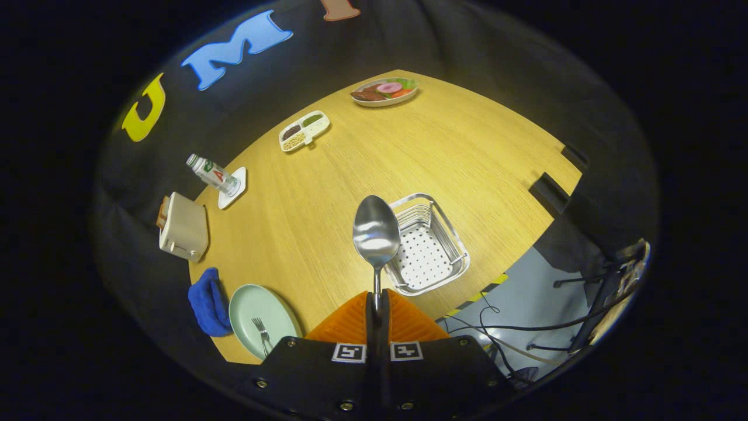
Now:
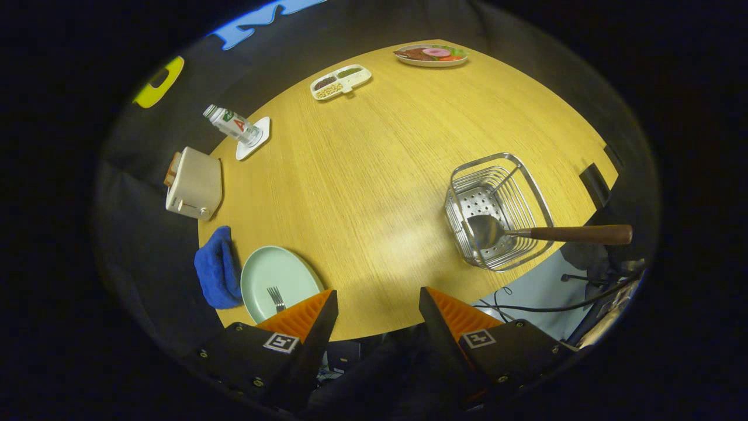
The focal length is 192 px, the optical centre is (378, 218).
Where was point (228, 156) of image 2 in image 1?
[212, 204]
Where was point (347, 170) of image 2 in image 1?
[308, 218]
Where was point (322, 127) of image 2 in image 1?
[288, 179]
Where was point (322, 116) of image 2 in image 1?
[288, 168]
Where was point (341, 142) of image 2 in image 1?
[303, 193]
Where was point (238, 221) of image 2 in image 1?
[223, 264]
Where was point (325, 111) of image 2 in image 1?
[291, 163]
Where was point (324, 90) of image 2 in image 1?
[289, 141]
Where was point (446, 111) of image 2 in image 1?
[391, 154]
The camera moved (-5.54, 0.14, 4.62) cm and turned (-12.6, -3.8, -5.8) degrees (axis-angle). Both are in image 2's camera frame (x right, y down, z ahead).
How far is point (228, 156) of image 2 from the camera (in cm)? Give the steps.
Match in image 1: (212, 204)
Lens distortion: too large to triangulate
Estimated depth: about 47.4 cm
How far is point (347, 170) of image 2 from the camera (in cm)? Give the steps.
Match in image 1: (308, 218)
Lens distortion: too large to triangulate
Estimated depth: about 30.2 cm
